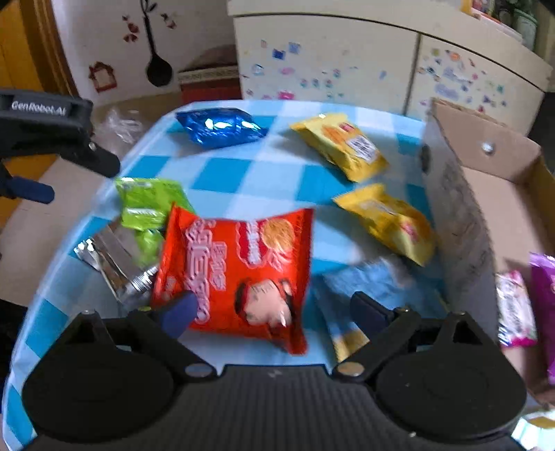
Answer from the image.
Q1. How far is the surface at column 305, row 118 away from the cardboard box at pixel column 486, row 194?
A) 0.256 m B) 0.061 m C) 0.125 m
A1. A

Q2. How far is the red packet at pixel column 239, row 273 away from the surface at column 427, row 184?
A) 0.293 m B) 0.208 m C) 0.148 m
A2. B

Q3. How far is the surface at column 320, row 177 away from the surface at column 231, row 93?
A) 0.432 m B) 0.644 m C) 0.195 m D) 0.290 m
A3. A

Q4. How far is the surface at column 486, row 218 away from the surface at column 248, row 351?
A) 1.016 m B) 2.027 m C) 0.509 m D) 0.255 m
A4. D

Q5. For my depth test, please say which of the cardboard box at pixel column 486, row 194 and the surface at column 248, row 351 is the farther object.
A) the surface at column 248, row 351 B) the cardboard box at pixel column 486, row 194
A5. B

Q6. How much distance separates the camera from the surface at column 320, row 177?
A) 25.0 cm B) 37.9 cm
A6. A

